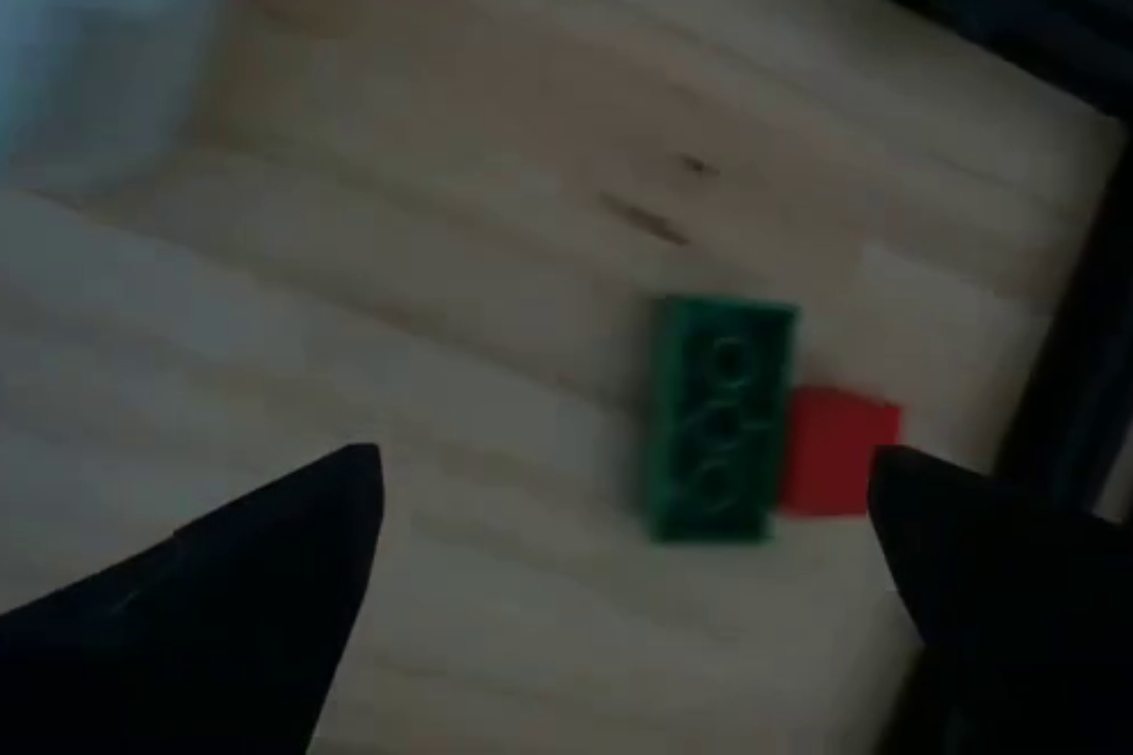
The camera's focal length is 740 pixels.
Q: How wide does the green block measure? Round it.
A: ~4 centimetres
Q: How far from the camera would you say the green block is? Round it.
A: ~19 centimetres
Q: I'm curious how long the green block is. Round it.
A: ~7 centimetres
